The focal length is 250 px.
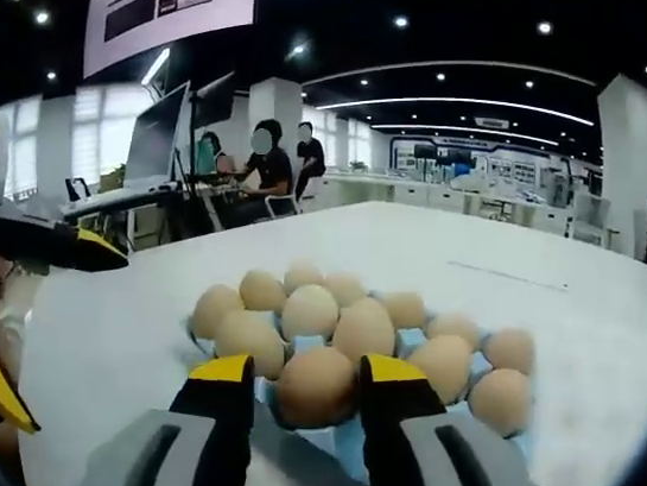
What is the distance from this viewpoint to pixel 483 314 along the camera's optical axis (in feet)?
0.775

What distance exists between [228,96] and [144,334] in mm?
1612

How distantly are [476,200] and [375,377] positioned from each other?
2824 millimetres

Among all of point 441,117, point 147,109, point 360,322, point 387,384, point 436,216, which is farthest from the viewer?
point 441,117

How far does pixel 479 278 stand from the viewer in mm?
329

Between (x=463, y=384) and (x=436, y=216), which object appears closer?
(x=463, y=384)

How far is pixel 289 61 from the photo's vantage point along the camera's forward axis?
3.390m

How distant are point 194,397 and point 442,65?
4.628 m

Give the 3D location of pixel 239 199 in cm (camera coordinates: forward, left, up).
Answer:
(196.7, 69.3, 36.4)

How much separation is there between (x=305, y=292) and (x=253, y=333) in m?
0.056

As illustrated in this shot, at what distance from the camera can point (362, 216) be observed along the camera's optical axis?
747mm

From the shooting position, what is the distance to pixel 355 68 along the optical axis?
11.788 feet

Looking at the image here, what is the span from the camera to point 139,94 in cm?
280.0

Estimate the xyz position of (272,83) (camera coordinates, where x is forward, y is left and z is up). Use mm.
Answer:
(3646, 841, 2762)

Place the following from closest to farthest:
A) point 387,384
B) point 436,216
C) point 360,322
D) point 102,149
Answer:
point 387,384
point 360,322
point 436,216
point 102,149

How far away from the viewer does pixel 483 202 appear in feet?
7.578

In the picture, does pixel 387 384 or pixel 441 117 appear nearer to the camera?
pixel 387 384

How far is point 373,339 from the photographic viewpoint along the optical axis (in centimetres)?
13.6

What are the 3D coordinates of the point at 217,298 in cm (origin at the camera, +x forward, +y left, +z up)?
(16.4, 7.5, -4.0)

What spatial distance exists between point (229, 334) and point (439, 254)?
1.320ft

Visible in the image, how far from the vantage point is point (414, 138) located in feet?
16.876

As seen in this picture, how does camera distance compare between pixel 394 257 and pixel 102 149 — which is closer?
pixel 394 257

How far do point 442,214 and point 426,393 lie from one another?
86.4 centimetres
